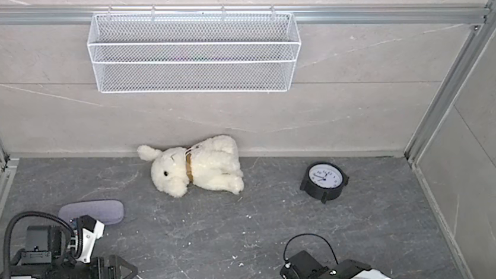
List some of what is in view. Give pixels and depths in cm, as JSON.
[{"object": "white plush dog toy", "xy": [212, 161], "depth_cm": 107.7}, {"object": "black round clock", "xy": [323, 181], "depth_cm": 113.6}]
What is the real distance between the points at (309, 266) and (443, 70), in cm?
68.0
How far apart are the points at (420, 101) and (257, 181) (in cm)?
47.0
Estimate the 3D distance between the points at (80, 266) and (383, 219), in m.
0.757
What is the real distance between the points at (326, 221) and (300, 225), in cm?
6.8
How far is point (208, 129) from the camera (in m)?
1.196
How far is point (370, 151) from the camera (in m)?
1.251
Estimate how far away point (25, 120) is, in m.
1.165
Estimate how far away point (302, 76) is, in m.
1.060
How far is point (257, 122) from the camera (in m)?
1.178
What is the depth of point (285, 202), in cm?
112.6
